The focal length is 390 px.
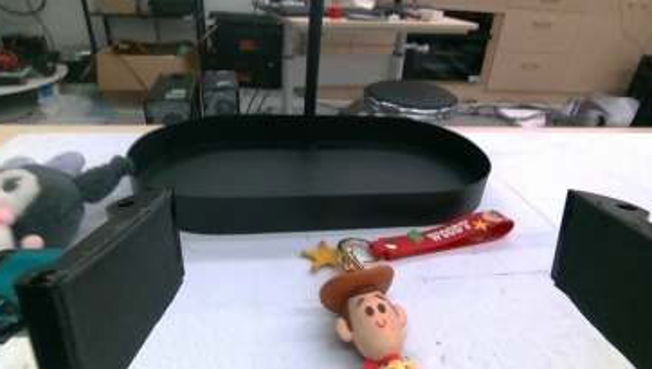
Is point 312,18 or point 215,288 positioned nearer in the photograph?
point 215,288

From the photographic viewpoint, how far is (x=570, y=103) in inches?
91.60

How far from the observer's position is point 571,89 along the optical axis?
2.856 meters

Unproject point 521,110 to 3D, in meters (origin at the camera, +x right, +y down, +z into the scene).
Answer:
(1.332, -0.504, 2.650)

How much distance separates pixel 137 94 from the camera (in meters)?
2.311

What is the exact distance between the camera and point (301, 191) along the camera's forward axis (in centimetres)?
32.3

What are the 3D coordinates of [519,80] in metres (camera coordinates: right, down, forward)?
(1.388, -0.750, 2.785)

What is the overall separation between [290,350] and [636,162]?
43.5 centimetres

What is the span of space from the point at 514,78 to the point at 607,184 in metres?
2.738

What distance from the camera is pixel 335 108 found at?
2.517m

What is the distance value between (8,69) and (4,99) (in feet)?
0.795

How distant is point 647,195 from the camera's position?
35.4 centimetres

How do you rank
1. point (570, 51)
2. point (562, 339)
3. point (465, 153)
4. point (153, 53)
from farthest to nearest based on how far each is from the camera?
point (570, 51) → point (153, 53) → point (465, 153) → point (562, 339)

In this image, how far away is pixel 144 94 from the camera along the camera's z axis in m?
2.300

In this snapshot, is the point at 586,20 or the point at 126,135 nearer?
the point at 126,135

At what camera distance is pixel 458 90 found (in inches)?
109.65

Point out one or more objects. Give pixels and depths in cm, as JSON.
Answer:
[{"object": "cowboy keychain", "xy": [370, 314], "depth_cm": 18.3}]

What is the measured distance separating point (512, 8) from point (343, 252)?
284.9 centimetres
